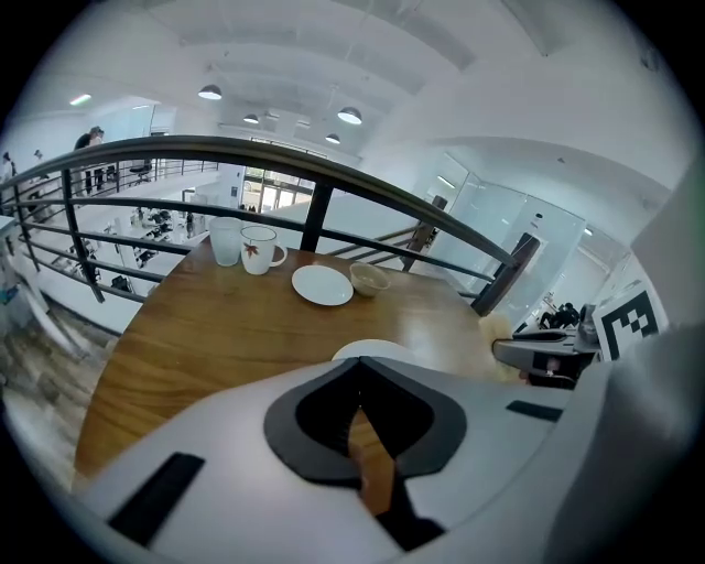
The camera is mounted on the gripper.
Based on this photo, what's the distance between the surface at [284, 302] and the surface at [492, 213] (centimeters)? Answer: 417.7 cm
i need the depth for the surface at [214, 277]
In centimeters, please. Answer: 29.8 cm
Depth estimate for the surface at [492, 213], please. In centimeters, please. Answer: 278.3 cm
Work out how far the surface at [257, 360] is from the camera's viewpoint. In centimeters, please. Answer: 21.2 cm
Is it the surface at [371, 134] or the surface at [317, 345] that's farther from the camera? Answer: the surface at [371, 134]
I need to know which is nearer the camera, the surface at [438, 271] or the surface at [284, 302]. Answer: the surface at [284, 302]
